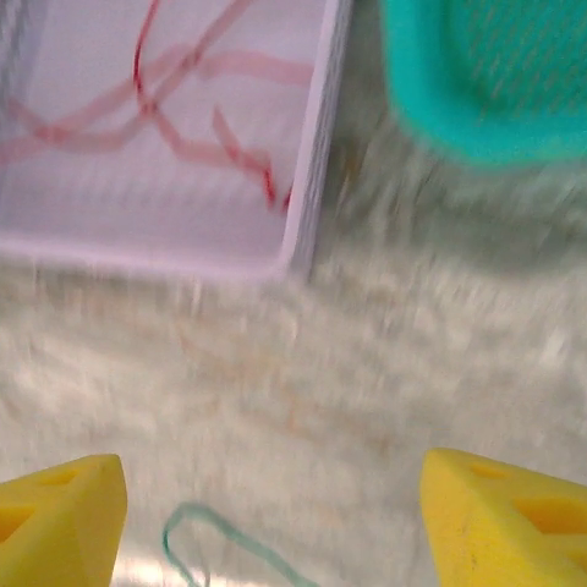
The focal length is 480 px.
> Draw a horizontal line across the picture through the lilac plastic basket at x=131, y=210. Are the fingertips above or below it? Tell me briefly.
The fingertips appear below the lilac plastic basket at x=131, y=210 in the picture.
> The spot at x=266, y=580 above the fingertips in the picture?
No.
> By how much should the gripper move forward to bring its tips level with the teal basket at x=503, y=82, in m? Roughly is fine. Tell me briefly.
Roughly 0.22 metres ahead of the tips.
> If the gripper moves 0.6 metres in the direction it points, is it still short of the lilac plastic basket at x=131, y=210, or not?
No
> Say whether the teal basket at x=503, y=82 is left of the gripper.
No
